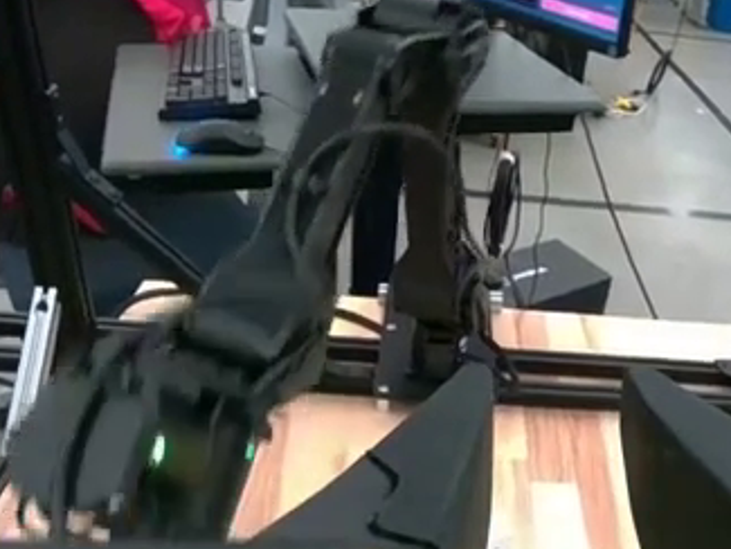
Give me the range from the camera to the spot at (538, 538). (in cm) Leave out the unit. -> 61.6
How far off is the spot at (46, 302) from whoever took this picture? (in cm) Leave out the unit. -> 73.0
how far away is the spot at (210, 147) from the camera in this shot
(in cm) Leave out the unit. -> 110.3
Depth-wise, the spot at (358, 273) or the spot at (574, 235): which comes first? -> spot at (358, 273)
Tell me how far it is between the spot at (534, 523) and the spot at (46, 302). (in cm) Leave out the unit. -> 49.0
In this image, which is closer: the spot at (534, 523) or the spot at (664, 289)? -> spot at (534, 523)
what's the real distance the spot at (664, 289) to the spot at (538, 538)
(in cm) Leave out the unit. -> 226.7
